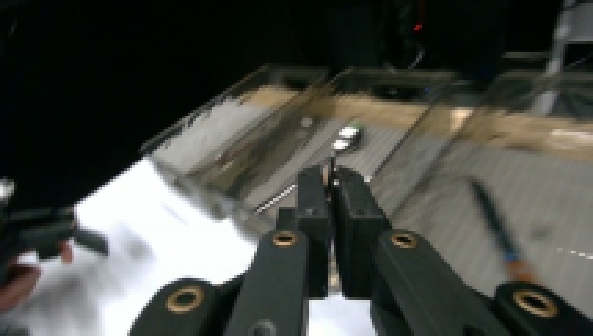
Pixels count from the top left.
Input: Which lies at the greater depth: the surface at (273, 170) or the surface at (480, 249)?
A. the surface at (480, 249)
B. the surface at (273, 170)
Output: B.
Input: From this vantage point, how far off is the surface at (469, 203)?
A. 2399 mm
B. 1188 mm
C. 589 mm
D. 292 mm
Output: D.
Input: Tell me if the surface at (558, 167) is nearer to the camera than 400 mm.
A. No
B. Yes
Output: B.
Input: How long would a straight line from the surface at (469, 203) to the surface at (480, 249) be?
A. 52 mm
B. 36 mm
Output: A.
